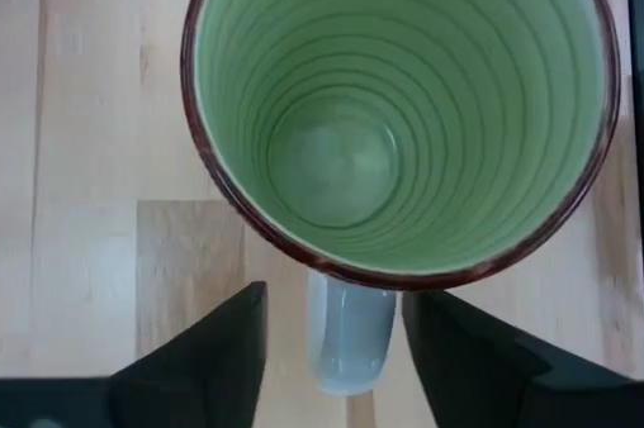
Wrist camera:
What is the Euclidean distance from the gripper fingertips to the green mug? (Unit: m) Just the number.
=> 0.073
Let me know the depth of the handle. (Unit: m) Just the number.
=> 0.101
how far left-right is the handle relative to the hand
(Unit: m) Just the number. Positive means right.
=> +0.004
